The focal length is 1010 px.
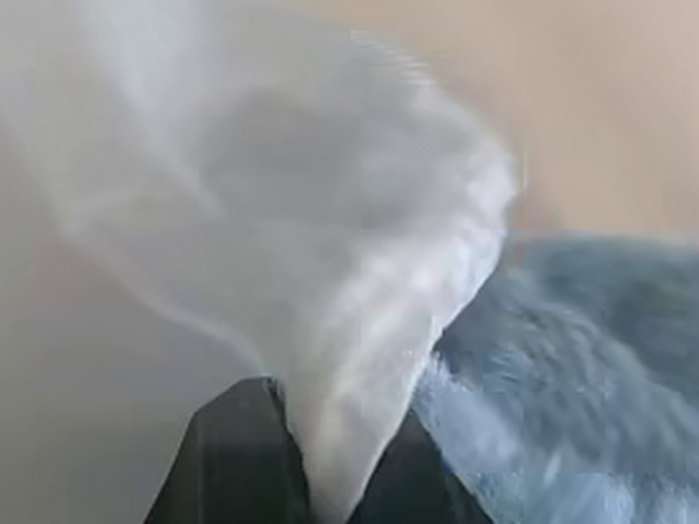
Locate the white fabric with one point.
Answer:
(364, 263)

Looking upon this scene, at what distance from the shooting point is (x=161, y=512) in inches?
2.65

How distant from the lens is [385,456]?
0.240 feet

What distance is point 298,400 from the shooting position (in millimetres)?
78

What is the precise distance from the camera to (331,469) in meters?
0.072
